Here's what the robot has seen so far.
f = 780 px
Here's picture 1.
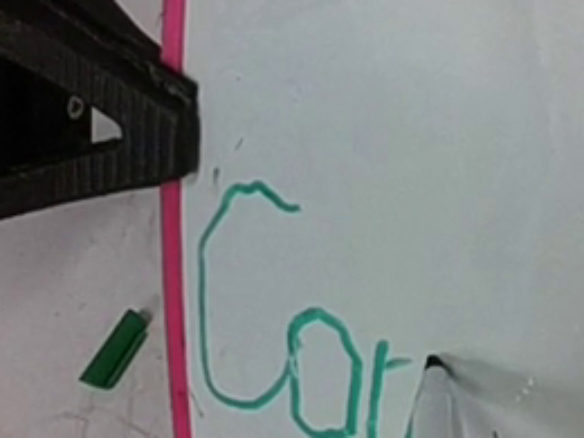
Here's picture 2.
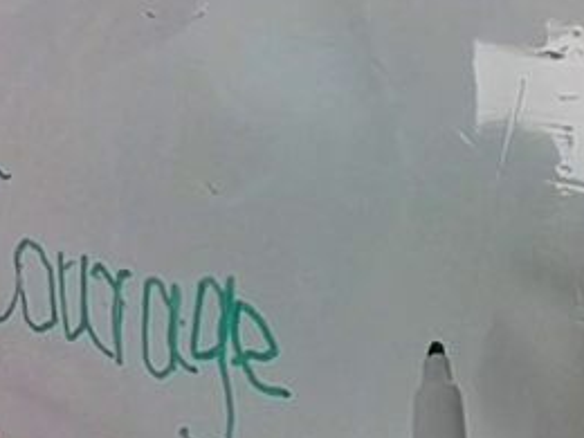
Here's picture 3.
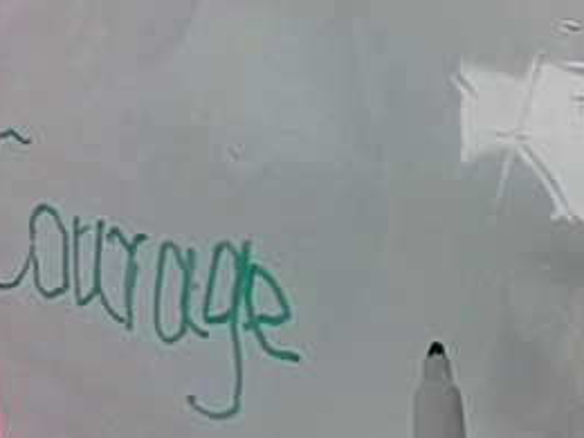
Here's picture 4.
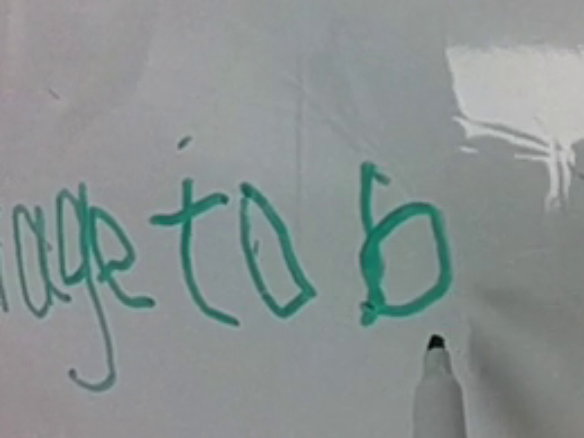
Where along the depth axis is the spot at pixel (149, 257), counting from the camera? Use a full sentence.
The camera is separated from the spot at pixel (149, 257) by 18.7 centimetres.

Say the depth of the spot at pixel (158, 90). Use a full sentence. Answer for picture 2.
From the lens, the spot at pixel (158, 90) is about 20.1 centimetres away.

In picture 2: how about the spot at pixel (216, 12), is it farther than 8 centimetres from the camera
Yes.

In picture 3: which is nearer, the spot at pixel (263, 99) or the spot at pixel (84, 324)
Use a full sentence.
Measured from the camera, the closer of the spot at pixel (263, 99) and the spot at pixel (84, 324) is the spot at pixel (263, 99).

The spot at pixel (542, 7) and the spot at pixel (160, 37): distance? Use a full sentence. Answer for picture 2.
The direct distance between the spot at pixel (542, 7) and the spot at pixel (160, 37) works out to 9.8 centimetres.

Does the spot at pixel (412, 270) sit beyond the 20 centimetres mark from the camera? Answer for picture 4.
No.

